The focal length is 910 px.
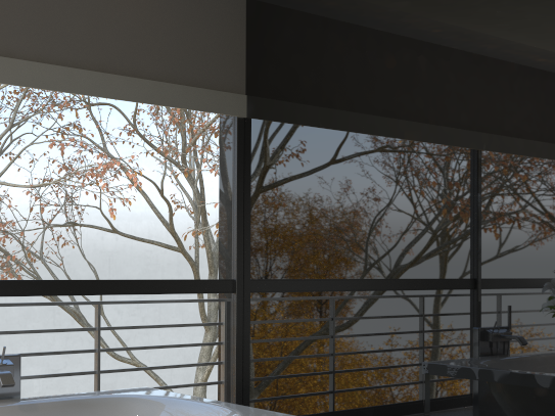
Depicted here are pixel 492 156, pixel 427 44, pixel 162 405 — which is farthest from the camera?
pixel 427 44

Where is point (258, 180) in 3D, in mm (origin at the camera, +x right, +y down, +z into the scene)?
(-132, -183, 6074)

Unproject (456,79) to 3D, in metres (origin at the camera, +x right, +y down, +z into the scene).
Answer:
(0.94, -0.68, 4.93)

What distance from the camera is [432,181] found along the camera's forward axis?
5007mm

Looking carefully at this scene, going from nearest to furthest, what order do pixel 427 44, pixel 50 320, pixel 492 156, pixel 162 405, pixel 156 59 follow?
pixel 162 405 < pixel 492 156 < pixel 427 44 < pixel 156 59 < pixel 50 320

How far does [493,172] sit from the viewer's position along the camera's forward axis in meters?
4.73

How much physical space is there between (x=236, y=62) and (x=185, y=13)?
0.50m

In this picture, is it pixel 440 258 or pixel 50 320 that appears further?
pixel 50 320

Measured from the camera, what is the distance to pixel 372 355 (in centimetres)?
526

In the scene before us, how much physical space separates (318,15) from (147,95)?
117 cm

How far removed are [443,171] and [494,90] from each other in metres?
0.50

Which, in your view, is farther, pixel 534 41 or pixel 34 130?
pixel 34 130

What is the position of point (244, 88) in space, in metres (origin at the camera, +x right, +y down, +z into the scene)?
(-0.23, -0.81, 6.21)

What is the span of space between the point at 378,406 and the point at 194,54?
8.26 ft

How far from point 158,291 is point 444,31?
2305 millimetres

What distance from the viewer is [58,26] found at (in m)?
5.27

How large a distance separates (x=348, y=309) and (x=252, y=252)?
3.05 feet

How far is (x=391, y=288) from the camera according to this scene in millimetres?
5174

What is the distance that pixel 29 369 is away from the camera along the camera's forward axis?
6.50 m

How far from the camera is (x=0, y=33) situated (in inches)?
197

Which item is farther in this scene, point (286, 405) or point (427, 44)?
point (286, 405)

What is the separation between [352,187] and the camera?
544 cm

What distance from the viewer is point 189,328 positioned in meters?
7.74
